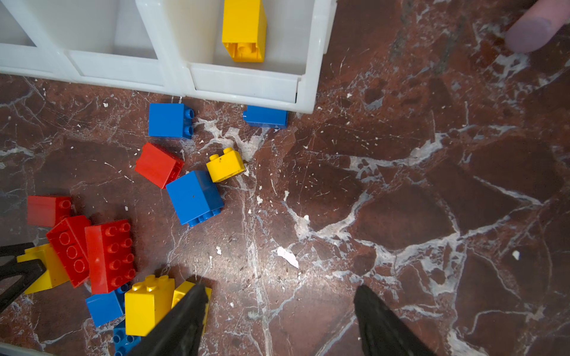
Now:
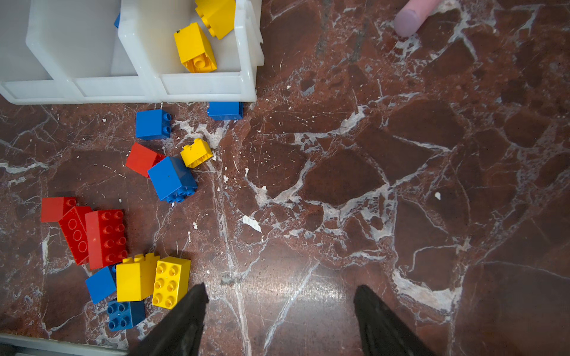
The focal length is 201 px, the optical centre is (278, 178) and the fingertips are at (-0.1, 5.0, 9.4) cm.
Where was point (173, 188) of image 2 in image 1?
[198, 212]
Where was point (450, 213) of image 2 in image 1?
[527, 277]
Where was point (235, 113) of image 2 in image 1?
[281, 123]
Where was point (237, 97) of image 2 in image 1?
[290, 106]
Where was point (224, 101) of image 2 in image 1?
[269, 108]
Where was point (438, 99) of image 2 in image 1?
[538, 138]
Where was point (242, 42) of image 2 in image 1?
[319, 39]
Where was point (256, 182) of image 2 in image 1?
[298, 209]
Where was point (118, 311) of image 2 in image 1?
[125, 340]
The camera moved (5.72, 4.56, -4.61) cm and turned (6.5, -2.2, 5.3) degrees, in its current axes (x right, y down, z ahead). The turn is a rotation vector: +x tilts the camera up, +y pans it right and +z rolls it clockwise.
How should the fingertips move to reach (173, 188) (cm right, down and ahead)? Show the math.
Match in image 1: (198, 212)
Lens distortion: small
Corrected for the turn = (198, 212) rotated by (-6.5, 2.2, -5.3) degrees = (209, 242)
Disparity in y = 242 - 188 = 54 px
Pixels from centre = 242 - 178 = 64 px
Depth = (focal length · move down - pixels from centre · move ahead) / disparity = (201 · 4.56 - 64 · (-4.61)) / 54 = (916.56 - (-295.04)) / 54 = 1211.6 / 54 = 22.4 cm
Right of the camera = (x - centre x) · depth / focal length = (173 - 278) · 22.4 / 201 = -11.7 cm
Down from the camera = (y - centre y) · depth / focal length = (188 - 178) · 22.4 / 201 = 1.1 cm
Offset = (right, down, depth) - fingertips = (-11.7, 1.1, 22.4) - (-0.1, 5.0, 9.4) = (-11.6, -3.9, 13.0) cm
Between the fingers? no
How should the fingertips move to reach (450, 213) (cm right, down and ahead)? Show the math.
Match in image 1: (527, 277)
Lens distortion: small
Corrected for the turn = (527, 277) rotated by (-6.5, 2.2, -5.3) degrees = (574, 286)
Disparity in x = 574 - 450 = 124 px
Pixels from centre = 574 - 278 = 296 px
Depth = (focal length · move right - pixels from centre · move ahead) / disparity = (201 · 5.72 - 296 · (-4.61)) / 124 = (1149.72 - (-1364.56)) / 124 = 2514.28 / 124 = 20.3 cm
Right of the camera ≈ 17.5 cm
Down from the camera ≈ 3.3 cm
Offset = (right, down, depth) - fingertips = (17.5, 3.3, 20.3) - (-0.1, 5.0, 9.4) = (17.6, -1.7, 10.9) cm
Between the fingers? no
